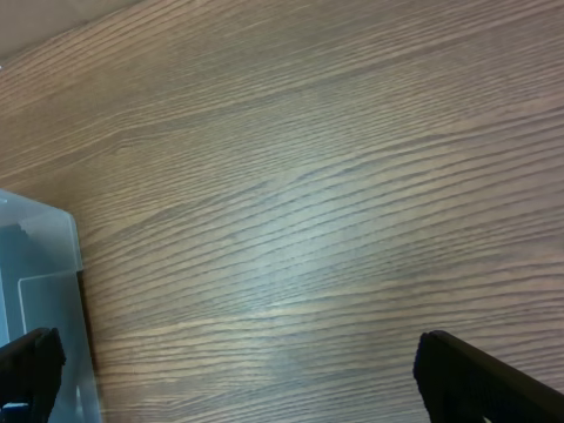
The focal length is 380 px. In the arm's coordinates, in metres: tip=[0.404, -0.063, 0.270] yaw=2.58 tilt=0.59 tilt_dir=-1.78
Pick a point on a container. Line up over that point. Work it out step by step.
Container: pixel (15, 297)
Going straight down, the gripper lands at: (304, 281)
Error right in the image ≈ -0.229 m
Error up in the image ≈ -0.013 m
Image right, in the arm's axes = (cos(yaw), sin(yaw)) = (cos(2.58), sin(2.58)) = (-0.846, 0.533)
Image up, in the arm's axes = (-sin(yaw), cos(yaw)) = (-0.533, -0.846)
Move = error right · image right + error up · image up = -0.229 · (-0.846, 0.533) + (-0.013) · (-0.533, -0.846) = (0.201, -0.111) m
Goal = tip + move = (0.404, -0.063) + (0.201, -0.111) = (0.605, -0.174) m
Length of the move = √(0.201² + (-0.111)²) = 0.230 m
Lined up to begin with (within 0.02 m)? 0.230 ≥ 0.02, so no
